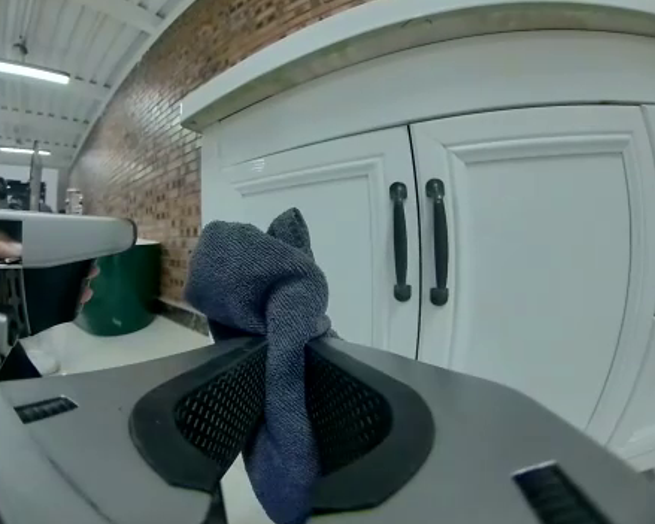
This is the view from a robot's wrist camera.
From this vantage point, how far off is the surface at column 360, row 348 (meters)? 0.102 meters
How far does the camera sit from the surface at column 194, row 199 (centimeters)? 107.3 centimeters
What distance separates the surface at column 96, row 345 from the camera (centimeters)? 81.7 centimeters
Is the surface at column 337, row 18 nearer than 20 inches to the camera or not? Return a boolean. True
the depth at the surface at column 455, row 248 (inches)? 8.7 inches
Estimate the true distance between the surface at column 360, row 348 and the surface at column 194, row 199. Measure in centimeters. 128.0 centimeters
